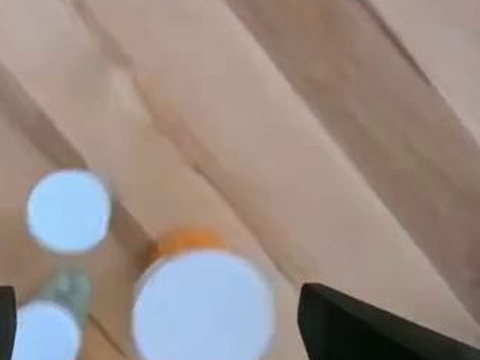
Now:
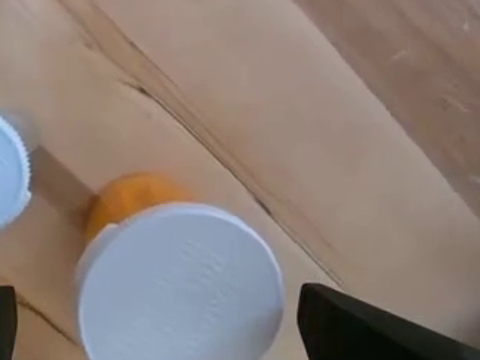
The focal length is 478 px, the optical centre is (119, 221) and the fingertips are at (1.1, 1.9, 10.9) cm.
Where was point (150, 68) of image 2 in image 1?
[205, 155]
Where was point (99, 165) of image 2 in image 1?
[159, 218]
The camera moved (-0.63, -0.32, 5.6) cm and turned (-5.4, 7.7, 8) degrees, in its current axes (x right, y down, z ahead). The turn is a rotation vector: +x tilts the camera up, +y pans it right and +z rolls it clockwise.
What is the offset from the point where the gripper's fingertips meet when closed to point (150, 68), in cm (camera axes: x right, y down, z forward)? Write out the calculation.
In image 1: (205, 155)
Lens distortion: small
Corrected for the turn = (205, 155) rotated by (5.4, -7.7, -8) degrees = (128, 103)
Parallax in y = 103 - 68 = 35 px
Pixels from centre = 103 - 221 = -118 px
Depth = (focal length × move down - pixels from centre × move ahead) / parallax = (478 × (-0.32) - (-118) × 5.6) / 35 = (-152.96 - (-660.8)) / 35 = 507.84 / 35 = 14.5 cm
Right of the camera = (x - centre x) × depth / focal length = (150 - 119) × 14.5 / 478 = 0.9 cm
Down from the camera = (y - centre y) × depth / focal length = (68 - 221) × 14.5 / 478 = -4.6 cm
Offset = (right, down, depth) - fingertips = (0.9, -4.6, 14.5) - (1.1, 1.9, 10.9) = (-0.2, -6.5, 3.6) cm
Would the fingertips close on that exact spot? no
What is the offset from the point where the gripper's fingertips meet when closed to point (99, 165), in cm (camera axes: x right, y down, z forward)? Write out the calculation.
In image 1: (159, 218)
Lens distortion: small
Corrected for the turn = (159, 218) rotated by (5.4, -7.7, -8) degrees = (91, 172)
Parallax in x = 91 - 99 = -8 px, too small to triangulate
Depth by eye ≈ 15.6 cm
Right of the camera = (x - centre x) × depth / focal length = (99 - 119) × 15.6 / 478 = -0.7 cm
Down from the camera = (y - centre y) × depth / focal length = (165 - 221) × 15.6 / 478 = -1.8 cm
Offset = (right, down, depth) - fingertips = (-0.7, -1.8, 15.6) - (1.1, 1.9, 10.9) = (-1.8, -3.7, 4.7) cm
Would the fingertips close on that exact spot? no
